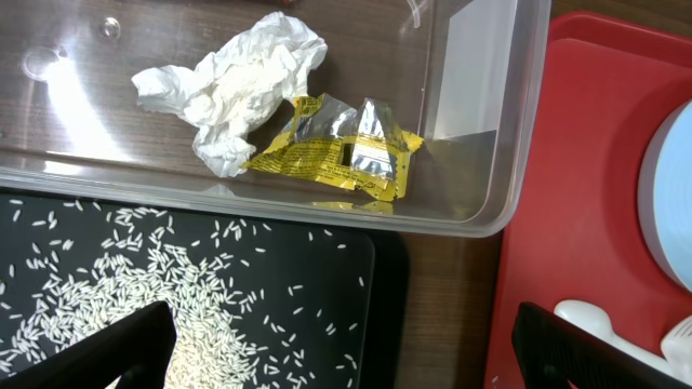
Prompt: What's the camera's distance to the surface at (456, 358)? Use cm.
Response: 25.8cm

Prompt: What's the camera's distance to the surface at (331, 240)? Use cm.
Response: 23.4cm

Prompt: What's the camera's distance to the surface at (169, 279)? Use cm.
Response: 21.4cm

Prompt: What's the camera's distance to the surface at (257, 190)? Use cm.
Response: 21.7cm

